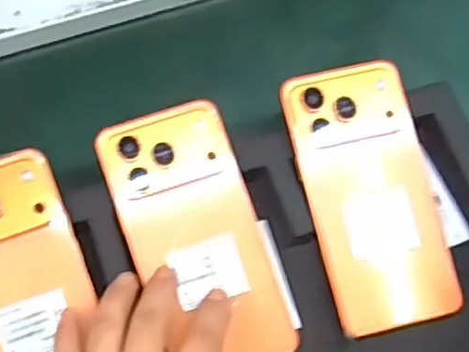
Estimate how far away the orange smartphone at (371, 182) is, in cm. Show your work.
Edges: (330, 70), (406, 328)
Real size across the line of sight ≈ 16.4 cm
Apparent size = √((406 − 330)² + (328 − 70)²) = 269 px
Focal length ≈ 670 px
Distance = focal length × real size ÷ apparent size = 670 × 16.4 ÷ 269 = 40.8 cm
